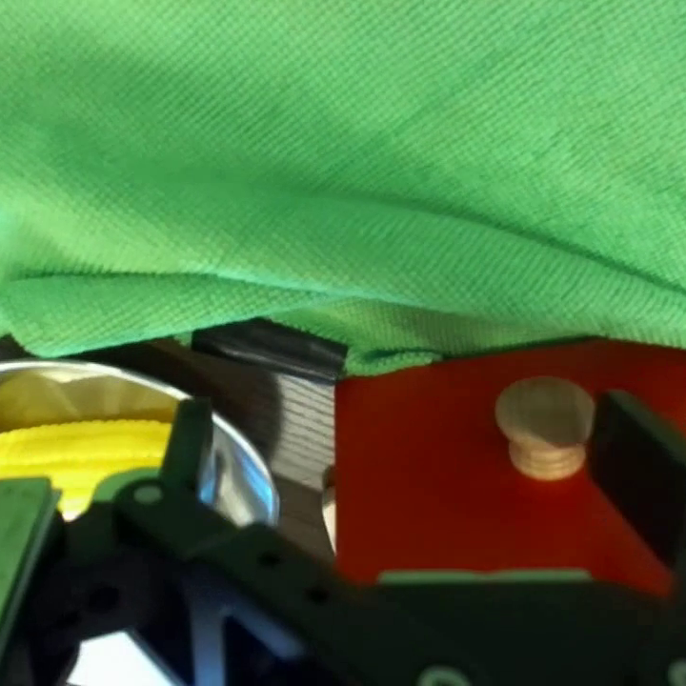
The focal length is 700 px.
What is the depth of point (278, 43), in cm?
17.4
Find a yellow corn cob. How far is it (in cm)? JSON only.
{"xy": [68, 457], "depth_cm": 24.3}
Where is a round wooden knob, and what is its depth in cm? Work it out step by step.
Pixel: (543, 419)
Opposite edges: (544, 376), (544, 481)
Apparent size = 481 - 376 = 105 px
True size: about 2.9 cm
Depth = focal length * true size / apparent size = 700 * 2.9 / 105 = 19.3 cm
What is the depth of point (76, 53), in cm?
17.6
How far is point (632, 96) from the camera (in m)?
0.177
